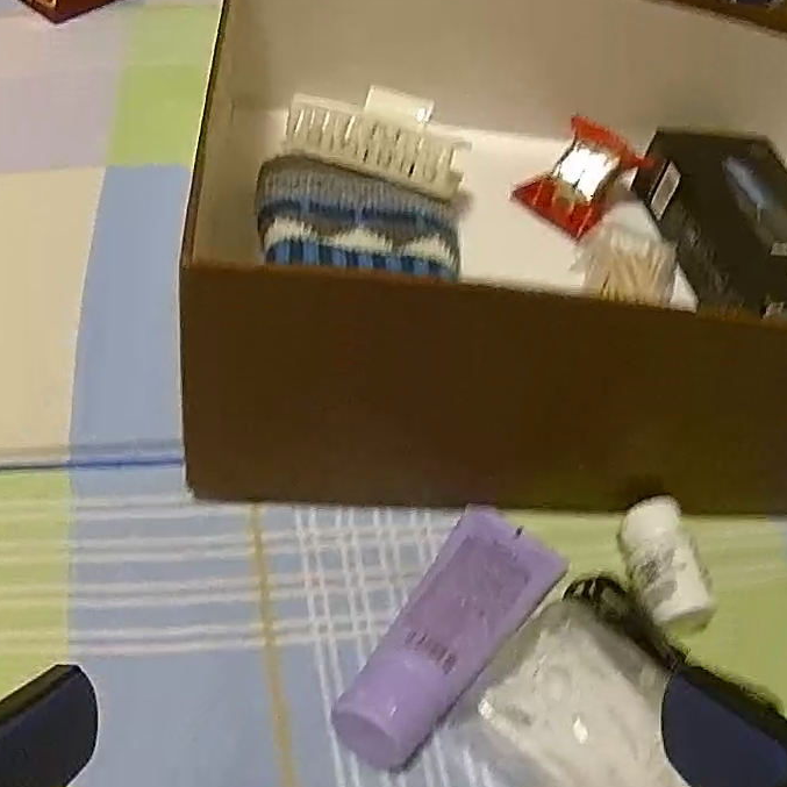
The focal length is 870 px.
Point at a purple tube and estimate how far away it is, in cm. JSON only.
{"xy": [445, 645], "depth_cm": 27.3}
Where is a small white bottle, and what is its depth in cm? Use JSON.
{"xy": [666, 564], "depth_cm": 30.5}
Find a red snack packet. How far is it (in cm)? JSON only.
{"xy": [573, 180], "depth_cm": 41.5}
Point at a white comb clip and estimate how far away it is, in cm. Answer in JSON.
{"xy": [376, 140], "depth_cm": 38.2}
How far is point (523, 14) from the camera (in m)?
0.39
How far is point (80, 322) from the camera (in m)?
0.35
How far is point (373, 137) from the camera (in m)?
0.38
